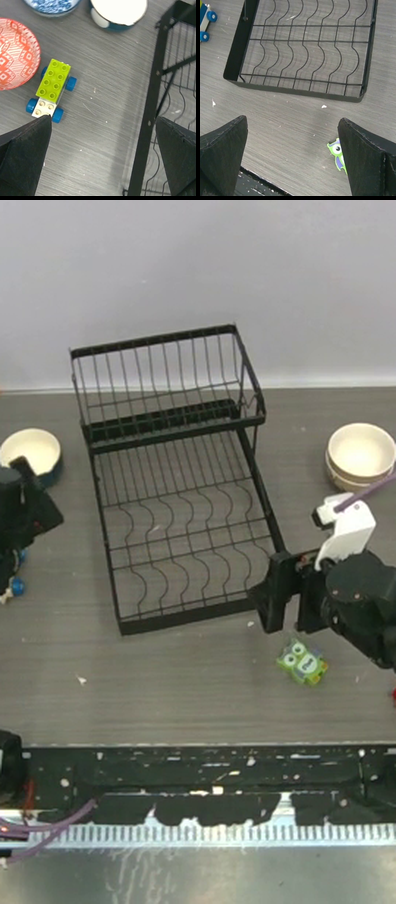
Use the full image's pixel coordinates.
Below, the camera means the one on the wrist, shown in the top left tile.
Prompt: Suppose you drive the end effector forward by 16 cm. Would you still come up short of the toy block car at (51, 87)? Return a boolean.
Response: False

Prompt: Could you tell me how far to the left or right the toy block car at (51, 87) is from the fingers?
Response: Left 8 cm.

